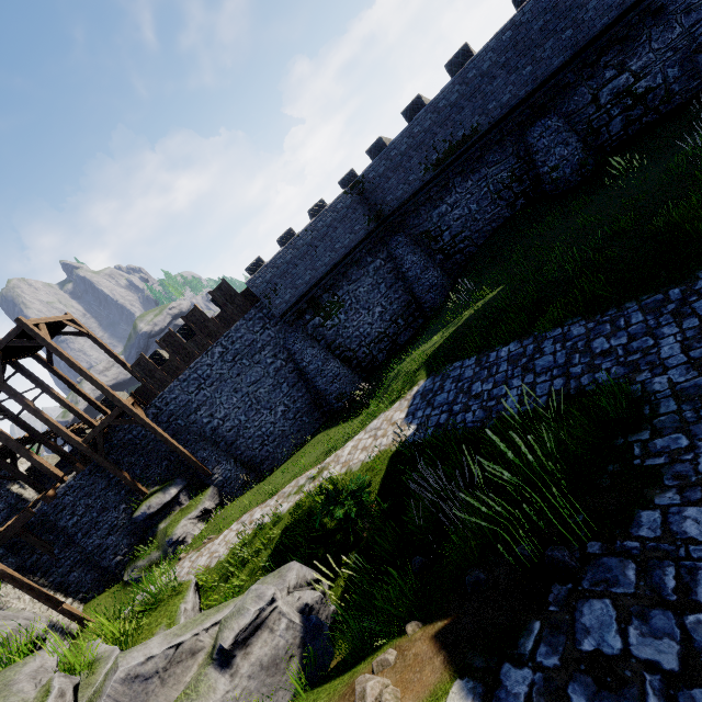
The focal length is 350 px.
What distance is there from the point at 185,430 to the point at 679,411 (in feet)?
69.5

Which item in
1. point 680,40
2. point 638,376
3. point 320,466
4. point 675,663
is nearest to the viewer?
point 675,663

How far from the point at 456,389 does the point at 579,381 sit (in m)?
3.14

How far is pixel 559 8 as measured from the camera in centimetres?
1281

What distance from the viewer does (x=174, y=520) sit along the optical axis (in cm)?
1839

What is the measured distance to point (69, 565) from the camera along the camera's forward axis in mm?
18344

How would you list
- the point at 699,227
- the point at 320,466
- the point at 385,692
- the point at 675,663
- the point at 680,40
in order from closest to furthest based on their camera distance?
the point at 675,663
the point at 385,692
the point at 699,227
the point at 320,466
the point at 680,40

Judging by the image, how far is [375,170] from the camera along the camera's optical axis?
18.6 m

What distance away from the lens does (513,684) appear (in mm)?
2502

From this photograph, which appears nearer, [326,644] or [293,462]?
[326,644]

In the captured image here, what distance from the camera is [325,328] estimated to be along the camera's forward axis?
68.7 feet

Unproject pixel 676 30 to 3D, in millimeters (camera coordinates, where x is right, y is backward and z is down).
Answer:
(11539, -12453, -11383)

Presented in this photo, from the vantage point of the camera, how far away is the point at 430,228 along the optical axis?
19.8 metres

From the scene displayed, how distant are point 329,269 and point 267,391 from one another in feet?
26.3

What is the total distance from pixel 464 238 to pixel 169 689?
66.5ft

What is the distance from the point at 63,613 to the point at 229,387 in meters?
12.5

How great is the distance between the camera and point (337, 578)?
283 inches

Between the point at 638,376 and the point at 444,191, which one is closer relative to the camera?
the point at 638,376

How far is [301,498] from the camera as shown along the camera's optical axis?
10266 millimetres

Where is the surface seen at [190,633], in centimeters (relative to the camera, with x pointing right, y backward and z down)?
(-206, -450, 362)

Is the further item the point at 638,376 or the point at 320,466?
the point at 320,466

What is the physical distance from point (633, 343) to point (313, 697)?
7246 millimetres

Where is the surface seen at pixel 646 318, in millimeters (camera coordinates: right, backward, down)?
(5616, -6668, -615)
